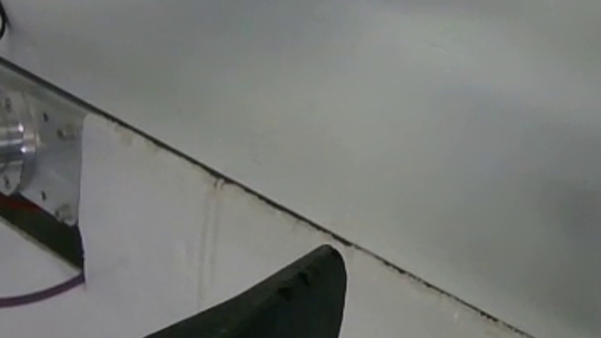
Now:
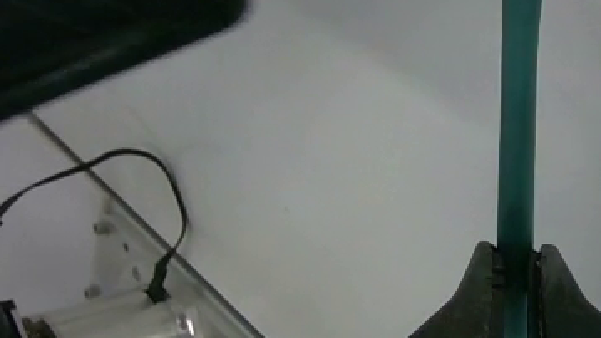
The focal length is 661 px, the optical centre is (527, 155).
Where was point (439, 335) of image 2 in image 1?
on the gripper
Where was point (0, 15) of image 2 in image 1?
moved
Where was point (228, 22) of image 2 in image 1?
moved
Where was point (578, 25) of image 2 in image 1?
out of view
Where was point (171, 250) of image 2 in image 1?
out of view
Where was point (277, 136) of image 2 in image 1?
out of view
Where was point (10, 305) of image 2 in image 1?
out of view
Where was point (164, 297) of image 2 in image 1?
out of view
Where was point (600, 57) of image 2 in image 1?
out of view
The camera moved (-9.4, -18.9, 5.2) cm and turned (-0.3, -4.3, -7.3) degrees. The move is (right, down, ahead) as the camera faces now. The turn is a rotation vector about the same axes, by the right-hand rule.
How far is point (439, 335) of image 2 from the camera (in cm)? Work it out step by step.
In image 1: it moves with the camera, so can't triangulate
Depth ≈ 9.2 cm
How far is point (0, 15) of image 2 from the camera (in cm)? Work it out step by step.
In image 1: it moved, so can't triangulate
Depth ≈ 7.6 cm
